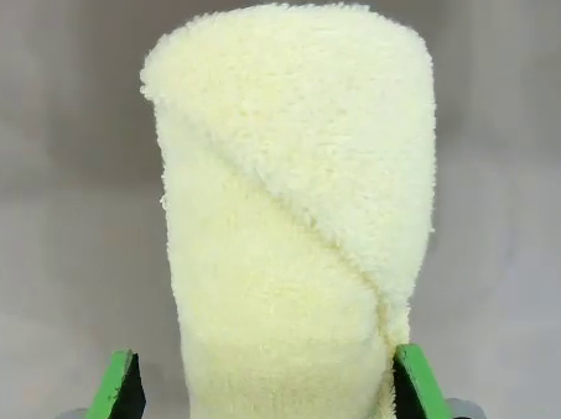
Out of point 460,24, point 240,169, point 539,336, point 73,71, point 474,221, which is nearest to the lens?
point 240,169

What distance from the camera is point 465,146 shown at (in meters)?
0.17

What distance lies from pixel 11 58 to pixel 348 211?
0.413ft

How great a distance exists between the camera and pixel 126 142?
0.15m

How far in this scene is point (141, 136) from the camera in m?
0.15

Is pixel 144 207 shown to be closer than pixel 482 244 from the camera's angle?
Yes

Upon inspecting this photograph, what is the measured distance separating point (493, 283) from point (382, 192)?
121 mm

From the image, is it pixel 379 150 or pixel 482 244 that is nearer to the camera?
pixel 379 150

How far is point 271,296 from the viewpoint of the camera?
4.20 inches

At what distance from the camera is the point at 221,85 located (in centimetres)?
9.5

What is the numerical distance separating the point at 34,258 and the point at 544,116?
222 mm

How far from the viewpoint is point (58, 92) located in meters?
0.14

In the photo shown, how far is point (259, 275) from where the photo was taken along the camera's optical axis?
0.347 feet

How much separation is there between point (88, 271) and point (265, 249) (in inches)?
3.37

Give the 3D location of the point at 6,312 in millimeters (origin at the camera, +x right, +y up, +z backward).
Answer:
(-108, -40, -151)

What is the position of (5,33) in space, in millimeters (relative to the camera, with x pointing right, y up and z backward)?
(-96, 64, -130)

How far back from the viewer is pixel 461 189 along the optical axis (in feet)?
0.58

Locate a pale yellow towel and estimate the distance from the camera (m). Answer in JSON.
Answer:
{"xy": [297, 266], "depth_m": 0.105}
